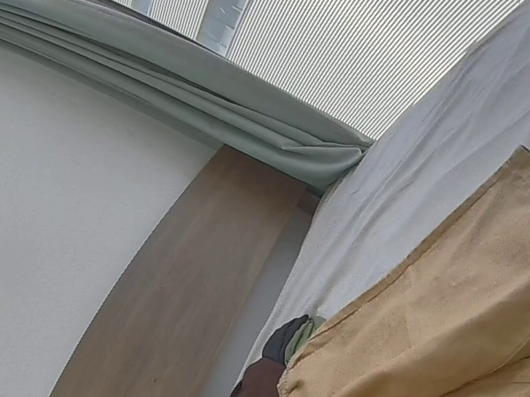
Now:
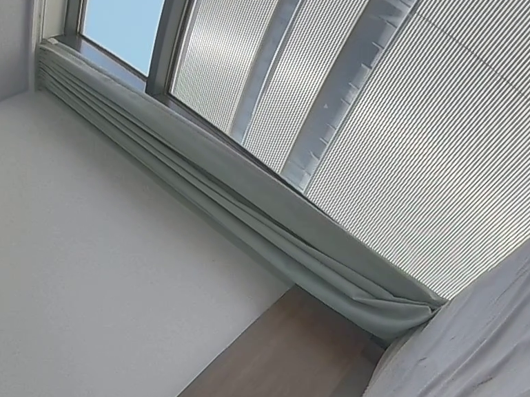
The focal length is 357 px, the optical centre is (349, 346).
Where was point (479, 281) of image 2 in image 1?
[404, 115]
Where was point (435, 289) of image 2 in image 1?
[364, 131]
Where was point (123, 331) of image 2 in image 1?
[60, 222]
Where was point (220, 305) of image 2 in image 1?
[149, 176]
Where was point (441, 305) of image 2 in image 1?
[370, 145]
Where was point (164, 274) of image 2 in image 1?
[88, 159]
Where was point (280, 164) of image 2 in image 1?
[192, 32]
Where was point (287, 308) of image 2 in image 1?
[218, 170]
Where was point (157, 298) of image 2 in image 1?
[86, 183]
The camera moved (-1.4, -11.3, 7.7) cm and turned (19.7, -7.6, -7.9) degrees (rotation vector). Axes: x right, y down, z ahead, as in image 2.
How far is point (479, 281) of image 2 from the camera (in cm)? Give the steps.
Match in image 1: (404, 115)
Lens distortion: too large to triangulate
Depth by eye ≈ 109.7 cm
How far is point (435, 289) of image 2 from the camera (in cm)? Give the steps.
Match in image 1: (364, 131)
Lens distortion: too large to triangulate
Depth by eye ≈ 132.6 cm
